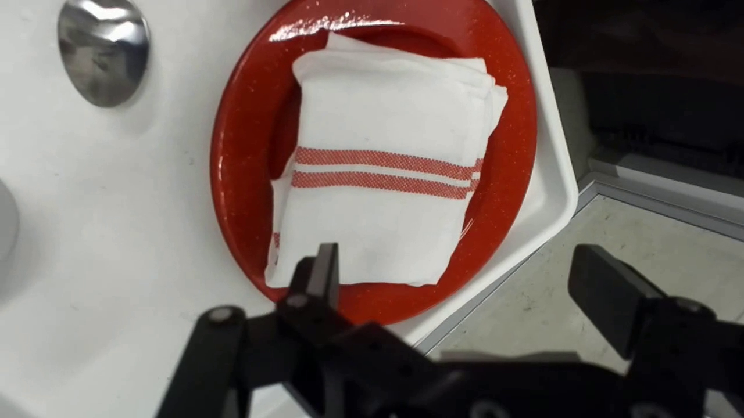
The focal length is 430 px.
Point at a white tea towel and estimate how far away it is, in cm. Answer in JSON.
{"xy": [401, 108], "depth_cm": 26.5}
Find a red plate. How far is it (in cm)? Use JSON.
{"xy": [453, 28], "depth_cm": 29.6}
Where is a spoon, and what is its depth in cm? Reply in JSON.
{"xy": [102, 25], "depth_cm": 21.6}
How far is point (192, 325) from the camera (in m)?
0.31
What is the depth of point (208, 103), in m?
0.26
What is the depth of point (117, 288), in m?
0.28
